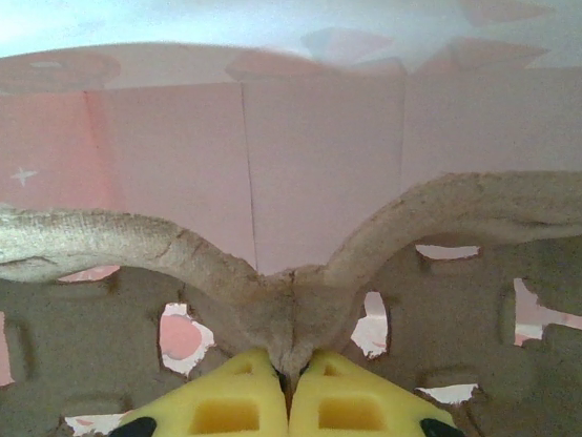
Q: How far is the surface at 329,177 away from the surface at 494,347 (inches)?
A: Approximately 3.7 inches.
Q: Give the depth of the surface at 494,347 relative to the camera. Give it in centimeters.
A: Its depth is about 10.9 centimeters.
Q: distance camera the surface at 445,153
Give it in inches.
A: Maybe 6.5 inches.
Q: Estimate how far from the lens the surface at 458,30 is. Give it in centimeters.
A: About 14.5 centimeters.
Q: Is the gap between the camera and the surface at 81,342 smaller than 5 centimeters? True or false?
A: false
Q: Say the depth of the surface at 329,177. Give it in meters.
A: 0.177 meters.
